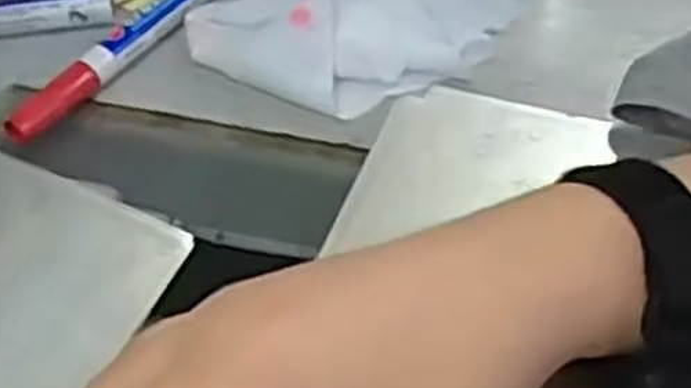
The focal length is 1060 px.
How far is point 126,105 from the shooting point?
1.527 ft

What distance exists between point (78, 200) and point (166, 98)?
9.4cm

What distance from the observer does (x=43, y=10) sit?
0.495m

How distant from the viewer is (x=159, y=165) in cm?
43.9

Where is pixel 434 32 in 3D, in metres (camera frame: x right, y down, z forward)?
(0.040, -0.072, 0.468)

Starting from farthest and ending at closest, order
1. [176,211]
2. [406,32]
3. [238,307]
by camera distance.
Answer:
1. [406,32]
2. [176,211]
3. [238,307]

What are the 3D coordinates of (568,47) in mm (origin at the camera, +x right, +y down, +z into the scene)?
(99, -65, 466)

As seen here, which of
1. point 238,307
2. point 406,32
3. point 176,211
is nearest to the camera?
point 238,307

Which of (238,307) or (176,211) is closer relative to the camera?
(238,307)

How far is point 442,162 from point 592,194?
11.2 centimetres

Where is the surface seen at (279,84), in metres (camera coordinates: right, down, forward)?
(-0.028, -0.047, 0.456)

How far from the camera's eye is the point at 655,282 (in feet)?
0.900

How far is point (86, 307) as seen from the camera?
362 mm

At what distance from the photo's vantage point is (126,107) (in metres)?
0.465

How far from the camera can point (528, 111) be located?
16.46 inches

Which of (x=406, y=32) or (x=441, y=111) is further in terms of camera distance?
(x=406, y=32)

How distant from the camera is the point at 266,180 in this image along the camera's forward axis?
431 millimetres

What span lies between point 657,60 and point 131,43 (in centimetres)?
22.5

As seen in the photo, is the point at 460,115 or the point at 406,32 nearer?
the point at 460,115

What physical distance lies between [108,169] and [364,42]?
12.2 centimetres

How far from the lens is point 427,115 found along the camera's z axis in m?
0.414

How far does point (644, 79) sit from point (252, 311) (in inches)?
7.85

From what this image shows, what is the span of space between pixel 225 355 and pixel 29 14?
28.5 cm
